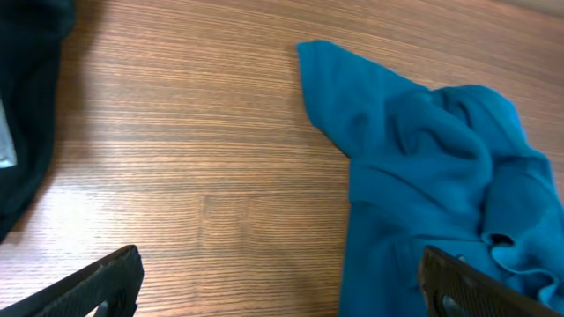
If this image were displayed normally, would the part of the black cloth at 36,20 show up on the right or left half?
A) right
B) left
B

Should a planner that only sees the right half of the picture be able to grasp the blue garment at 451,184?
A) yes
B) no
A

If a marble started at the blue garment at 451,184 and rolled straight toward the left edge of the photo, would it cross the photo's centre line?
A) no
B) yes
B

